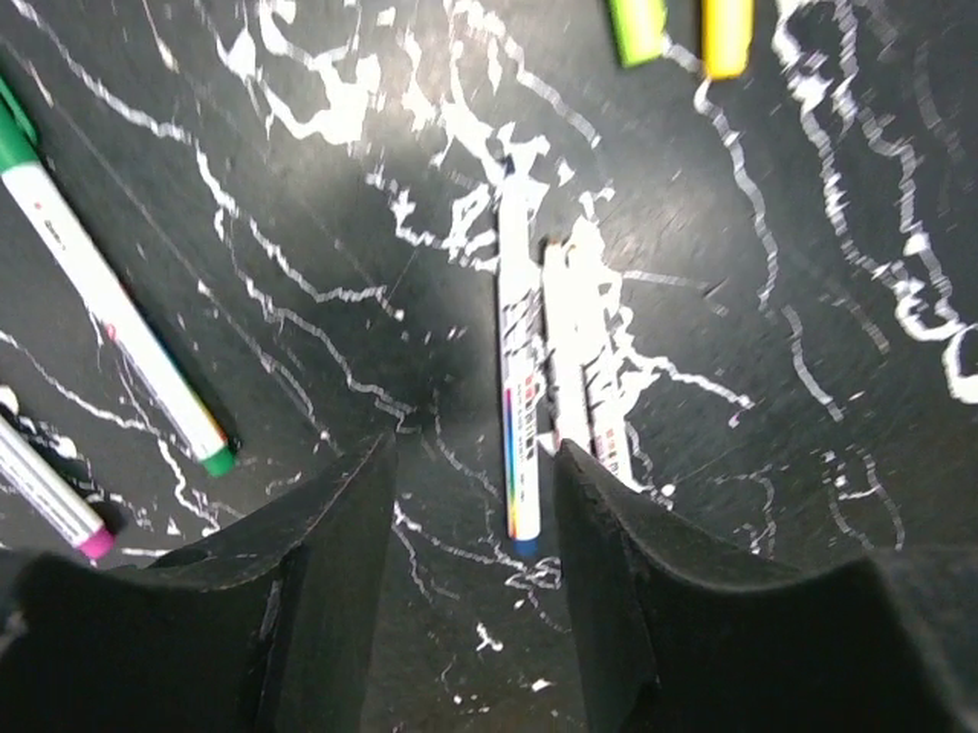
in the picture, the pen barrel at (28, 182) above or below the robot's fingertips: above
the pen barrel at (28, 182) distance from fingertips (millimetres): 135
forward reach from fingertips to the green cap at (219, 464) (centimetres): 1.6
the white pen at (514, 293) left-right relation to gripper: right
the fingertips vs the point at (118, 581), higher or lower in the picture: higher
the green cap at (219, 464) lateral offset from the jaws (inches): 3.1 left
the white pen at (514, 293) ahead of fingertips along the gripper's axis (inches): 2.2
